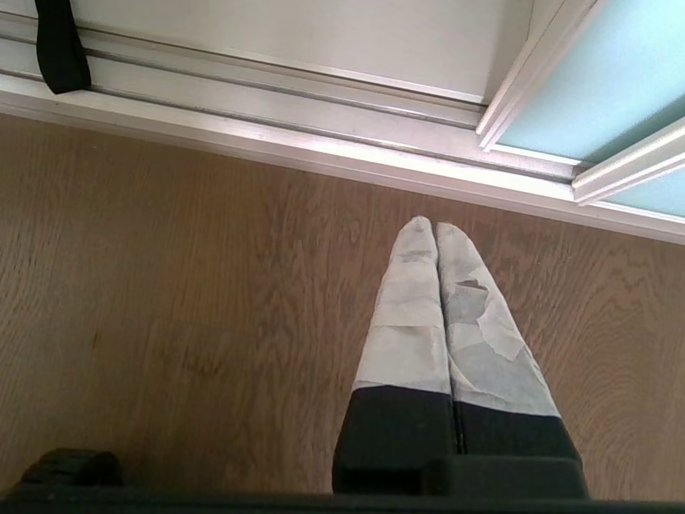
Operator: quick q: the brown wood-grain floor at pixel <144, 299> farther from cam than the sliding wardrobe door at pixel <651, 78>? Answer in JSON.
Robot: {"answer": true}
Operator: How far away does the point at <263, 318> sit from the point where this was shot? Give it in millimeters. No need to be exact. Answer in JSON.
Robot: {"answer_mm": 621}
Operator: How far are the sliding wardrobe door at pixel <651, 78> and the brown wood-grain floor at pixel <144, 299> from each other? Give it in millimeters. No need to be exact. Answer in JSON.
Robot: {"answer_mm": 610}
